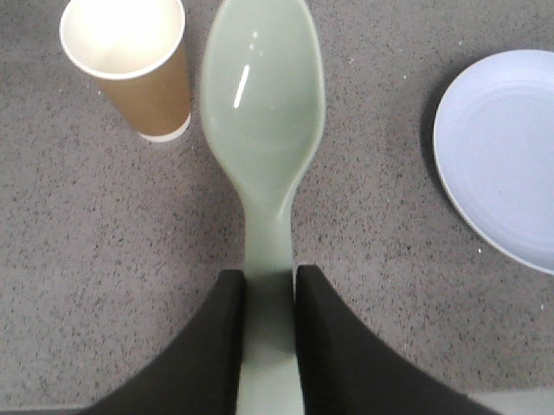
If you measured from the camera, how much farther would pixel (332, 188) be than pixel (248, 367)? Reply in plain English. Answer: About 11.3 inches further away.
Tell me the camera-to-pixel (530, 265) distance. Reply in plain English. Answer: About 14.7 inches from the camera.
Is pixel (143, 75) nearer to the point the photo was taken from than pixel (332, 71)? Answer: yes
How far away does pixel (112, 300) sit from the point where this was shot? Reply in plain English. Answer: Roughly 14.3 inches.
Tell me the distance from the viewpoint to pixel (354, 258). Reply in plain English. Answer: The camera is 15.1 inches from pixel (354, 258).
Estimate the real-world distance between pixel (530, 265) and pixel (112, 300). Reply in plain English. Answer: They're about 14.1 inches apart.
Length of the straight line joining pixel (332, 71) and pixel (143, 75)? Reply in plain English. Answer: About 8.6 inches apart.
